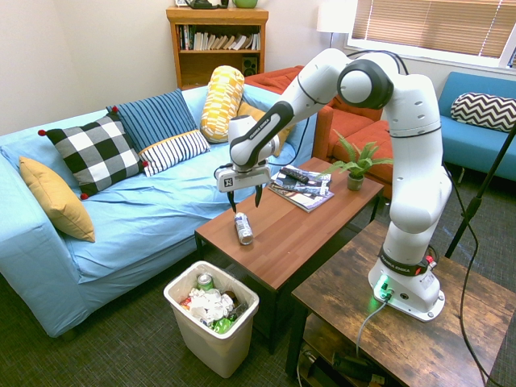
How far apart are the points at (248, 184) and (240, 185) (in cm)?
3.1
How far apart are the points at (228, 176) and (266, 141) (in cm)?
26.5
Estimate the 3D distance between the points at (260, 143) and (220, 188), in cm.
28.2
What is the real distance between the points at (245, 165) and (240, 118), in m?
0.18
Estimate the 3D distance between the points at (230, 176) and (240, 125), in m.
0.19
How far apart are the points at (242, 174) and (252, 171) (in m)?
0.04
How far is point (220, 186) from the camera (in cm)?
111.5
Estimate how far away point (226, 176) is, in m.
1.11
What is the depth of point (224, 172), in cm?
110.1
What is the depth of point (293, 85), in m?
0.84
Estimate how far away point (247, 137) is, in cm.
91.6
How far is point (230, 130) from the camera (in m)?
1.04
